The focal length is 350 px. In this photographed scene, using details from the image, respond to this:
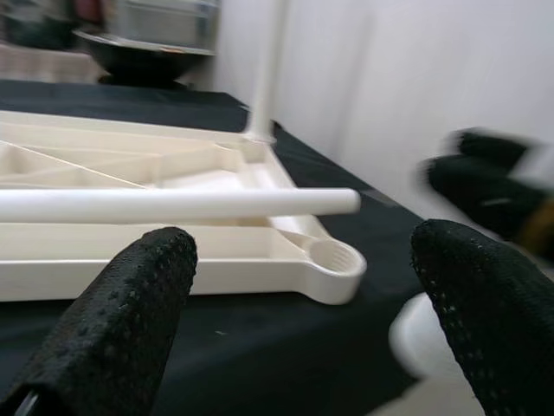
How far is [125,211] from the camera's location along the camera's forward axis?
0.866ft

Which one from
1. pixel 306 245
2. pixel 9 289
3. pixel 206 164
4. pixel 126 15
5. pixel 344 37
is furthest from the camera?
pixel 126 15

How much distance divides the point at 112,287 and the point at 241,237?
0.237 metres

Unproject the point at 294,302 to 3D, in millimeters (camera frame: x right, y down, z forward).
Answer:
(11, 77, 284)

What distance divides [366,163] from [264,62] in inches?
8.73

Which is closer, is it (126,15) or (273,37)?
(273,37)

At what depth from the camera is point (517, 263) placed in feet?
0.230

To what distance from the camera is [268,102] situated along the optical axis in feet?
1.750

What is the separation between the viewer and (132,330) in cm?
6.3

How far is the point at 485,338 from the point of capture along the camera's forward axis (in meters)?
0.071

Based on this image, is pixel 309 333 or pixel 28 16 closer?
pixel 309 333

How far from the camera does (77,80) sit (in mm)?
1046

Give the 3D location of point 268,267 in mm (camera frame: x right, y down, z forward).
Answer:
(-9, 45, 260)

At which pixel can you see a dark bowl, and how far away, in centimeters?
(142, 52), 84.1 centimeters

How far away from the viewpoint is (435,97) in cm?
46.6

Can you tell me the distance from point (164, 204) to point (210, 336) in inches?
4.10

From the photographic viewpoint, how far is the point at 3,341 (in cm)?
20.8
